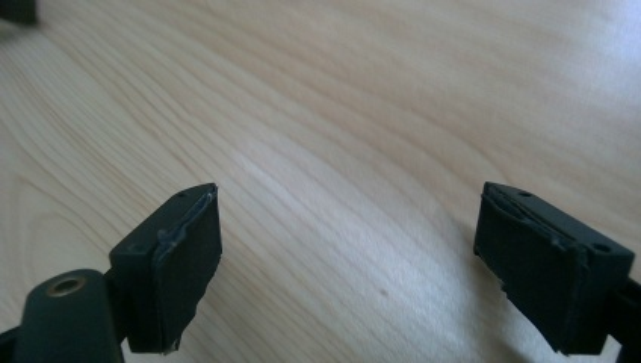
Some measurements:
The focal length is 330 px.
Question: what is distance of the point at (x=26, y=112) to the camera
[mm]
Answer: Looks like 177 mm.

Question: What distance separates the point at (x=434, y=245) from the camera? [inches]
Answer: The depth is 4.3 in.

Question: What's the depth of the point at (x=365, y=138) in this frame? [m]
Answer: 0.136 m or so.

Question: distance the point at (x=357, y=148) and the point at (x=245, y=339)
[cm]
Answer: Best guess: 8.0 cm.

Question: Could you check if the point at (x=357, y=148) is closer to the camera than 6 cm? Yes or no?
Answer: no

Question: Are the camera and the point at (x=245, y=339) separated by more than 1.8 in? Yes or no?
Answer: yes

